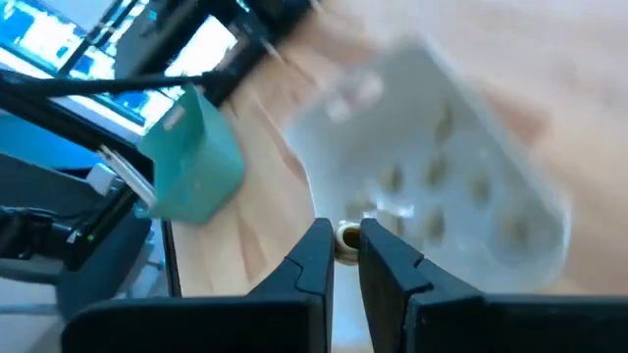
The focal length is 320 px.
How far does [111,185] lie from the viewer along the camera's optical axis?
4.288 feet

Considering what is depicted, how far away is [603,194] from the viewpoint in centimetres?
19.6

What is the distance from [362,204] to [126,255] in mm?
1342

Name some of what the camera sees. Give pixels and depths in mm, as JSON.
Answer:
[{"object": "pale trinket", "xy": [345, 240], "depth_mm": 100}, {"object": "grey tray", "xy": [461, 186], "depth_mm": 249}]

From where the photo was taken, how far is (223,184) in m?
0.413

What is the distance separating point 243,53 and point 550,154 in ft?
1.675

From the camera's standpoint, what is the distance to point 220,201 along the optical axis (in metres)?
0.427

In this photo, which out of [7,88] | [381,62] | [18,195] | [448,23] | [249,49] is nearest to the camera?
[448,23]

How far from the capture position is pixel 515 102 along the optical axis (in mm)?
256

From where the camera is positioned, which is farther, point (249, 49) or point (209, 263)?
point (249, 49)

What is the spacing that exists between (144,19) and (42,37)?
254.9cm

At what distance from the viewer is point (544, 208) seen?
0.688 ft

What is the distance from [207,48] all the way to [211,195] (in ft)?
1.748

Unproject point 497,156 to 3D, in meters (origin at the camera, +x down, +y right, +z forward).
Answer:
(-0.016, 0.138, 0.244)

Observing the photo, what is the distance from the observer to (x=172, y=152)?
0.542 metres

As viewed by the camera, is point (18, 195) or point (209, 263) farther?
point (18, 195)

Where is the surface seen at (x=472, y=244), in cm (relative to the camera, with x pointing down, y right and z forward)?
(4.8, 10.9, 22.6)

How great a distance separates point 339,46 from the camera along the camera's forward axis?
17.50 inches
